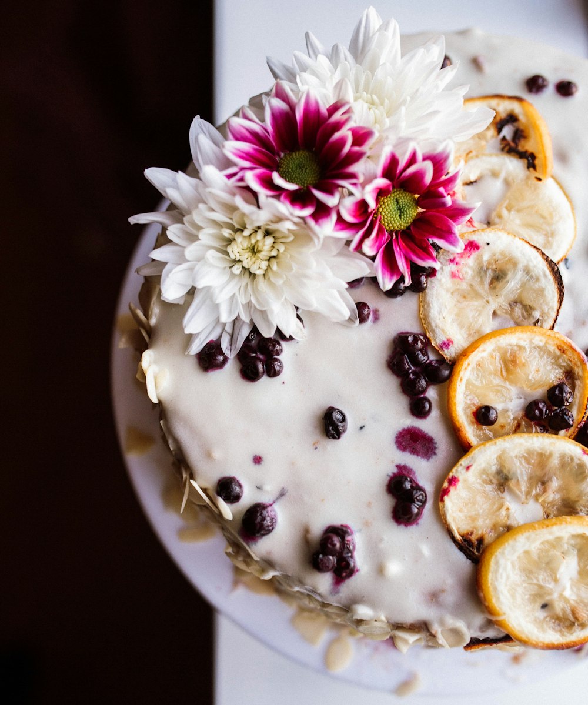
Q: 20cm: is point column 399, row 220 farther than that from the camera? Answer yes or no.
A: yes
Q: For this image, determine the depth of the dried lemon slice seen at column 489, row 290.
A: approximately 44.3cm
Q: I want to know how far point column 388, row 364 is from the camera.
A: approximately 44.7cm
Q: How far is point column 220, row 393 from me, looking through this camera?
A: approximately 44.6cm
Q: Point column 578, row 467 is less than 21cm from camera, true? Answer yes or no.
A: no
